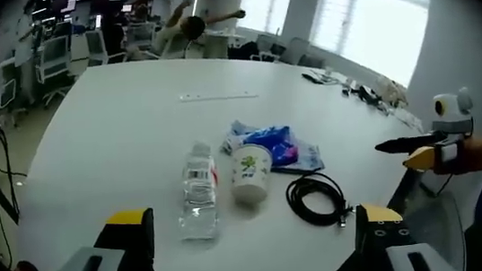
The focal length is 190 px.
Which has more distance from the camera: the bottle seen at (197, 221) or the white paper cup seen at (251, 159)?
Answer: That's the white paper cup.
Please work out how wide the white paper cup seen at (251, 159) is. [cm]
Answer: I'd say 5.6 cm.
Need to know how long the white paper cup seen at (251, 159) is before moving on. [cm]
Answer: I'd put the white paper cup seen at (251, 159) at 10.1 cm.
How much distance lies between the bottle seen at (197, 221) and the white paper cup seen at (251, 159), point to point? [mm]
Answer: Close to 129 mm.
